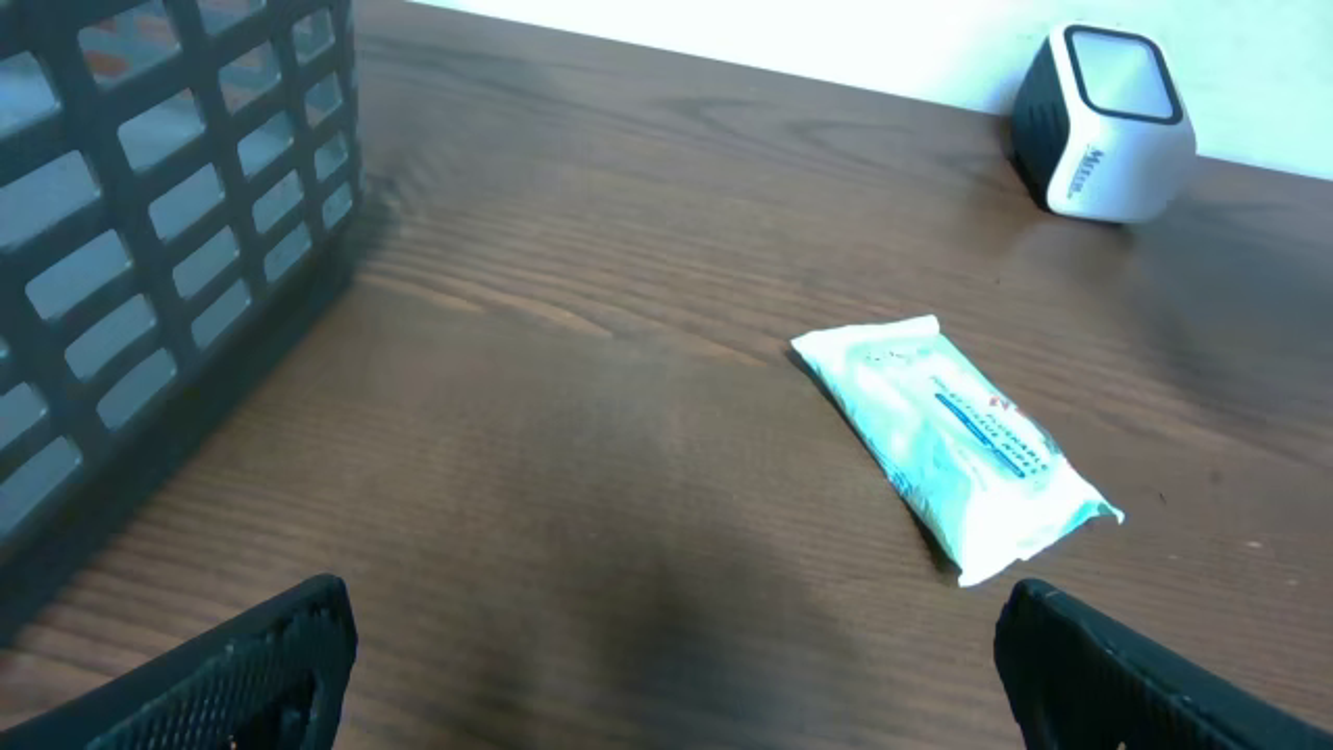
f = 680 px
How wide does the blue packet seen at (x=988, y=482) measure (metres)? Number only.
0.058
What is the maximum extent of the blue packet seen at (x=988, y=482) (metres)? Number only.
0.116
